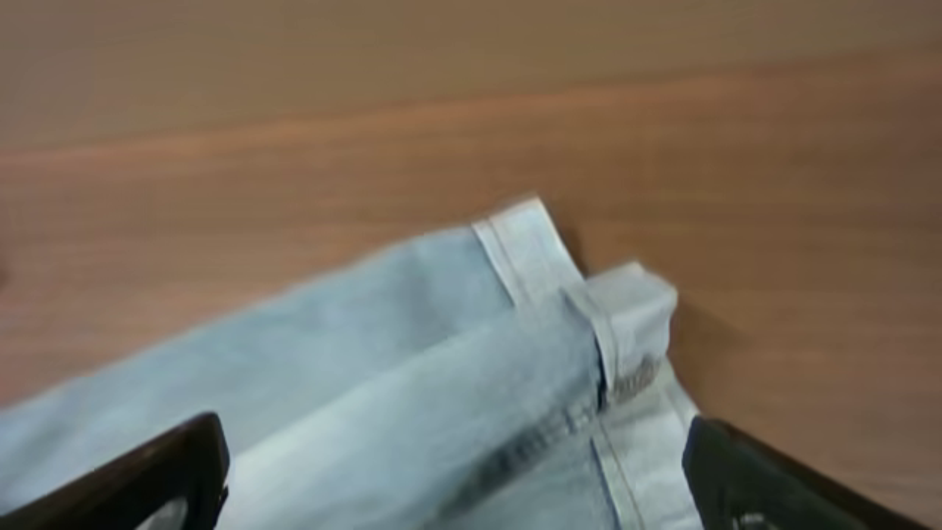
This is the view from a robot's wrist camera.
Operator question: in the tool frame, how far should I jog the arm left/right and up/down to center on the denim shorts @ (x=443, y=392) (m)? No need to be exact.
The sideways and vertical offset from the gripper's axis to the denim shorts @ (x=443, y=392) is 0.01 metres left and 0.06 metres down.
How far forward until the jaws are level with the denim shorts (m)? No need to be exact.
The fingertips would come level with the denim shorts after a forward move of 0.08 metres.
